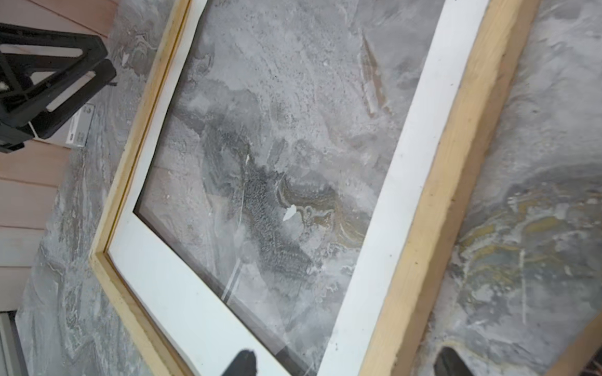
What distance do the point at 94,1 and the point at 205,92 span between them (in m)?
0.409

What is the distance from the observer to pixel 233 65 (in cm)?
30.1

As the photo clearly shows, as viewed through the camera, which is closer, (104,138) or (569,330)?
(569,330)

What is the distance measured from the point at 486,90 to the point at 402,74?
5.9 cm

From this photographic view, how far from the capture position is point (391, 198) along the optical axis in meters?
0.176

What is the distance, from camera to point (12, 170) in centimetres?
60.0

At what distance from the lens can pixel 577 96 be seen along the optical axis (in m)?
0.125

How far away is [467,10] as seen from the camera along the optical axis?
15.5 cm

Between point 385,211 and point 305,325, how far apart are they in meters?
0.078

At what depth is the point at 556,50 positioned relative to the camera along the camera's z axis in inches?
5.21

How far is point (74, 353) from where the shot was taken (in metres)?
0.416

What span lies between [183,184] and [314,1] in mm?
183

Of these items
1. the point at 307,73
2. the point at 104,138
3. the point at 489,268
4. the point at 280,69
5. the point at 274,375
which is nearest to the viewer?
the point at 489,268

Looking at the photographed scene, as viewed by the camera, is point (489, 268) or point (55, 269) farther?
point (55, 269)

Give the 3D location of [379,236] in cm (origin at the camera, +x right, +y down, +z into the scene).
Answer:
(4.1, 2.3, 17.8)

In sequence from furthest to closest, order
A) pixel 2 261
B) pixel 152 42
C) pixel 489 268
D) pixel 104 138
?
pixel 2 261 → pixel 104 138 → pixel 152 42 → pixel 489 268

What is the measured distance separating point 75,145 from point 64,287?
0.181 meters

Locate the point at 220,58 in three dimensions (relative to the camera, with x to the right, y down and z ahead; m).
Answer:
(-0.070, -0.109, 0.318)

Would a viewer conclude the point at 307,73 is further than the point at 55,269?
No

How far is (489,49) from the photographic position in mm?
134

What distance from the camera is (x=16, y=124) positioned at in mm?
259

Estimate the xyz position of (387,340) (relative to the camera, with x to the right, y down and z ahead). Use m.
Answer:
(0.037, 0.060, 0.146)

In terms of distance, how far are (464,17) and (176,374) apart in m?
0.271
